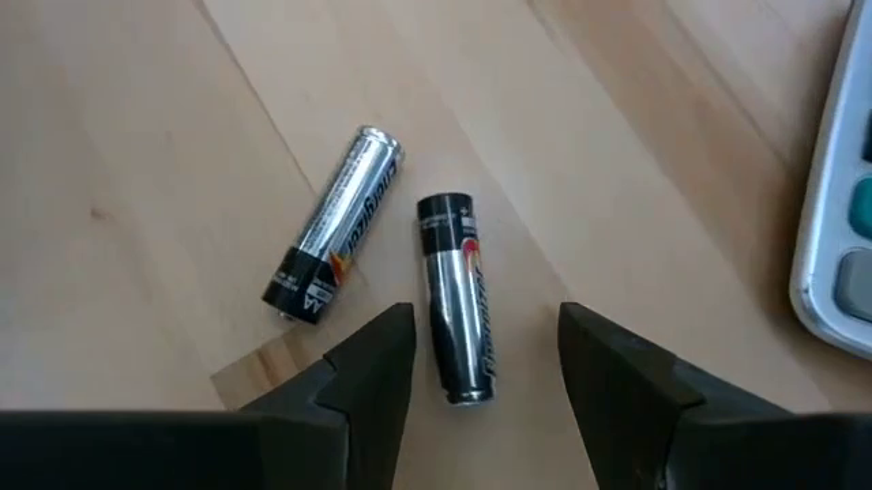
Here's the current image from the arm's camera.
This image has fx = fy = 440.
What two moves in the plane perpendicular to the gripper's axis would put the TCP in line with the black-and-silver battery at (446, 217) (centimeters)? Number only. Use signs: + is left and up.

(1.0, 2.5)

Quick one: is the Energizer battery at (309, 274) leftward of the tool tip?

Yes.

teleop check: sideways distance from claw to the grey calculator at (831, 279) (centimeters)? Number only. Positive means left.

-8.9

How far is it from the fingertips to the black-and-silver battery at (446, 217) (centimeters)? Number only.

2.8

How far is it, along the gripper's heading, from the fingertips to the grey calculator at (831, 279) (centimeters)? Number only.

0.6

